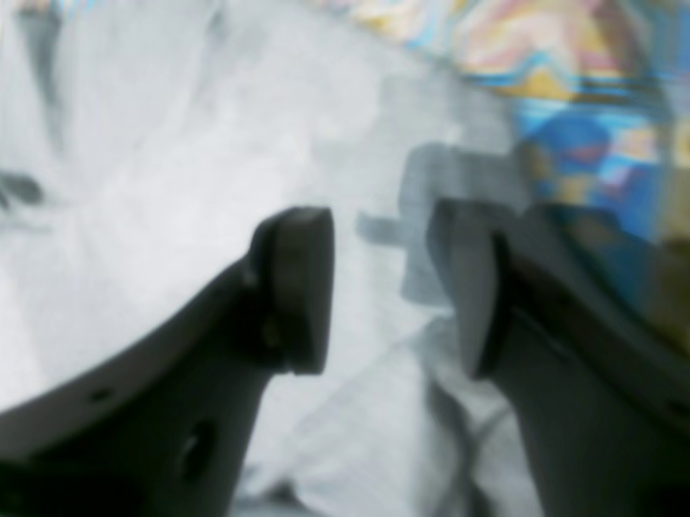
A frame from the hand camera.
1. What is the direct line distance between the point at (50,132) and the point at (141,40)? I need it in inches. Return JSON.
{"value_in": 4.2}
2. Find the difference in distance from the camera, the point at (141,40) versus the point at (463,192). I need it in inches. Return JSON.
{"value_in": 4.1}
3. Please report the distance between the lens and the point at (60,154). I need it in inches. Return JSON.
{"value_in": 11.8}
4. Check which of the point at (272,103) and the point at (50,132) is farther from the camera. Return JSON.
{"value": "point at (50,132)"}
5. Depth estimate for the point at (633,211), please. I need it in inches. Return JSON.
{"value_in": 5.5}
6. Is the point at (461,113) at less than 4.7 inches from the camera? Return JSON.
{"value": false}
